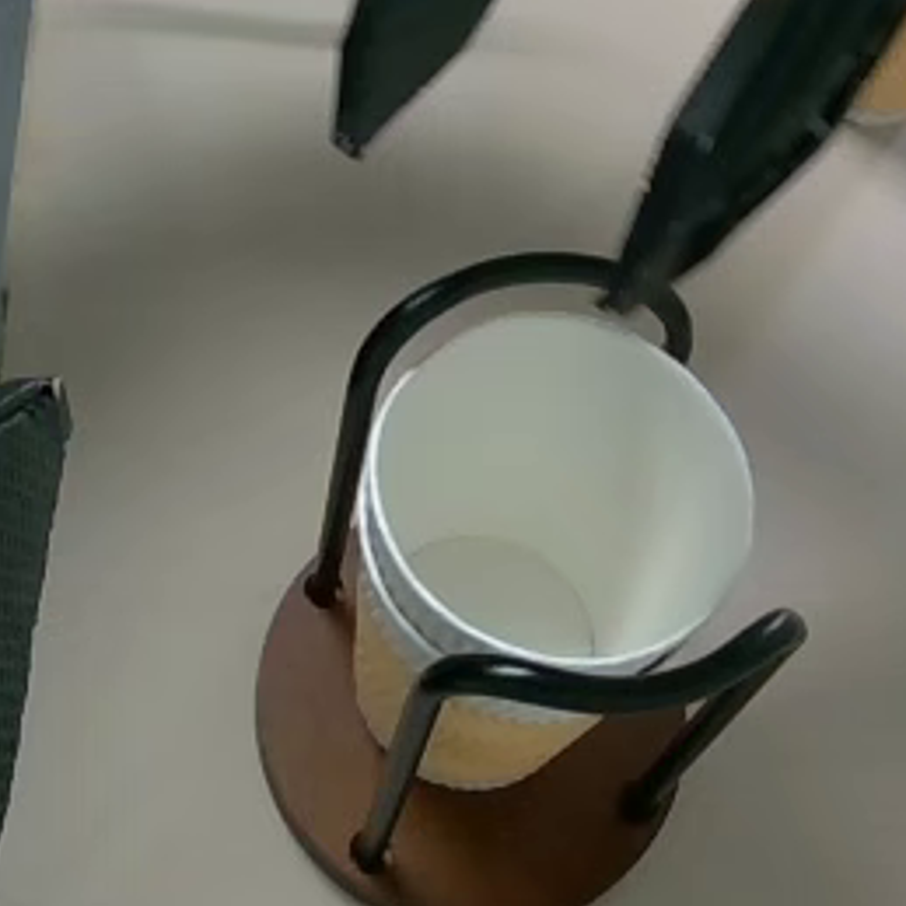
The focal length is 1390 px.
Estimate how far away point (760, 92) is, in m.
0.199
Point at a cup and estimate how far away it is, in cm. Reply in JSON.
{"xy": [554, 501], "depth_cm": 29.7}
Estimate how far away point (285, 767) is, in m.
0.302
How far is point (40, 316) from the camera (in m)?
0.376
